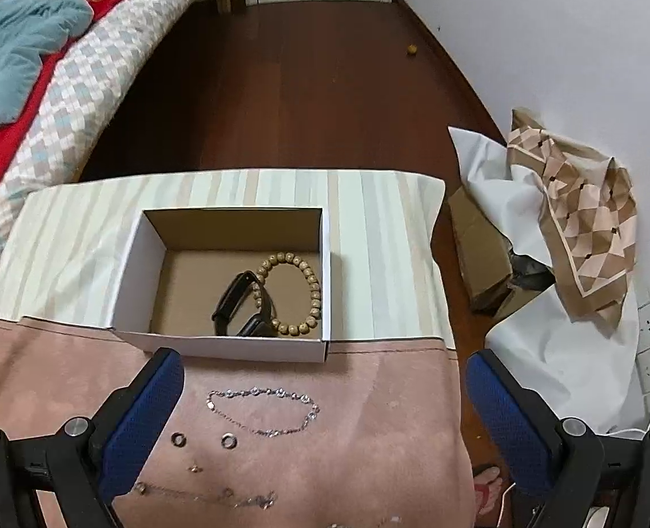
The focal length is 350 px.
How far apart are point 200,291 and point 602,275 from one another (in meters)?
0.664

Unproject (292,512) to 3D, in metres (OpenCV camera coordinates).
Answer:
(-0.027, 0.210, 0.241)

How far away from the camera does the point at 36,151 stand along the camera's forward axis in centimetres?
42.4

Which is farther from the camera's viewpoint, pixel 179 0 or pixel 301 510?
pixel 179 0

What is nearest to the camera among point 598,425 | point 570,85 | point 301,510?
point 301,510

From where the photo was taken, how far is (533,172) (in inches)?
27.54

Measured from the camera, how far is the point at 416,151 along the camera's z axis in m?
1.080

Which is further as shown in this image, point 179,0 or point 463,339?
point 179,0

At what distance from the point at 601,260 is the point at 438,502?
544mm

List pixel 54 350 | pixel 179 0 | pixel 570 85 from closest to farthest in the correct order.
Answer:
pixel 54 350 < pixel 570 85 < pixel 179 0

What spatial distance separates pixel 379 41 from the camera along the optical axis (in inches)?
58.22

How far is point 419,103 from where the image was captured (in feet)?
3.992

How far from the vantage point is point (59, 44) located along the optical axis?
0.531 meters

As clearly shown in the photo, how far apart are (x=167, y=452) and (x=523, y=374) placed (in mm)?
629

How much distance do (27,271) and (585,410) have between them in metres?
0.927

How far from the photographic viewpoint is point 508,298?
0.645 metres

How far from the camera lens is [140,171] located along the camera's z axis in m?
1.012

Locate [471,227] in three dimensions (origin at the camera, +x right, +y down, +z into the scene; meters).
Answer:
(0.336, -0.081, 0.757)

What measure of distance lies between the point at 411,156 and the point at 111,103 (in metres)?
0.872

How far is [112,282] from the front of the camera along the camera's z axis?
33.9 centimetres

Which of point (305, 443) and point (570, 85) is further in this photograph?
point (570, 85)

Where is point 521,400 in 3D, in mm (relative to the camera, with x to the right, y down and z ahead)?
(50, 35, 76)

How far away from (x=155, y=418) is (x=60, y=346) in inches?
12.89
